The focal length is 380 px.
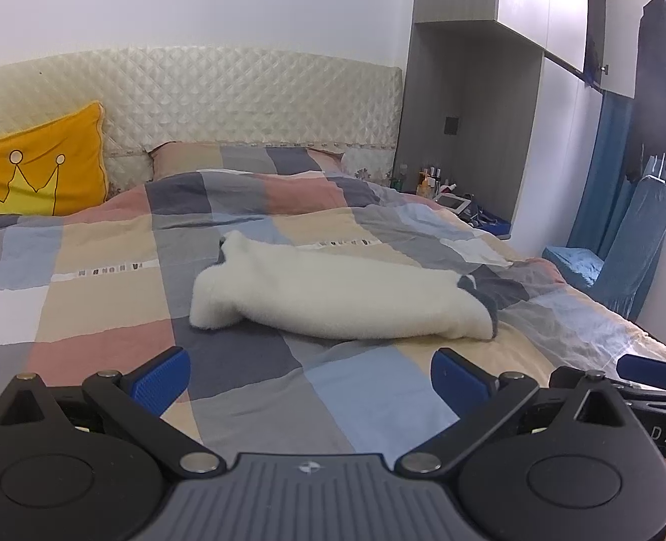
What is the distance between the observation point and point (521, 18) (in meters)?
1.067

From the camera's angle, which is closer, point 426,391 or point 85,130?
point 426,391

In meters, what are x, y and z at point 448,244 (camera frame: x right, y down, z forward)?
(0.315, -0.069, 0.998)

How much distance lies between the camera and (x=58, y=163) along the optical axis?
0.877 meters

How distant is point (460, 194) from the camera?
1.757m

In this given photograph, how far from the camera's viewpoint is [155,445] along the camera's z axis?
63mm

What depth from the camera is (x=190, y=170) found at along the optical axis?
1.073 meters

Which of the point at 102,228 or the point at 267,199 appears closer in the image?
the point at 102,228

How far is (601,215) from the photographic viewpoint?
1.775m

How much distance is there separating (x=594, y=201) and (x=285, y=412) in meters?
2.168

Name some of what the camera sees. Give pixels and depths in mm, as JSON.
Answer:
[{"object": "quilted cream headboard", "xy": [221, 94], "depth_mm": 1173}, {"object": "yellow cushion", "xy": [31, 169], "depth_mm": 831}]

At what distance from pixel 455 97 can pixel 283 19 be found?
2.960 feet

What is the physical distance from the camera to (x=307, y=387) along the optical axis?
0.488 metres

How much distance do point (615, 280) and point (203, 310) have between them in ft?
5.150

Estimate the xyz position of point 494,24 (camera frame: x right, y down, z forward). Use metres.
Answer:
(0.608, -0.893, 1.075)

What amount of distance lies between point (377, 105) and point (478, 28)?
1.807 ft

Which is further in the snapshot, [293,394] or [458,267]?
[458,267]

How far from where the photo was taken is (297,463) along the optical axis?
61 mm
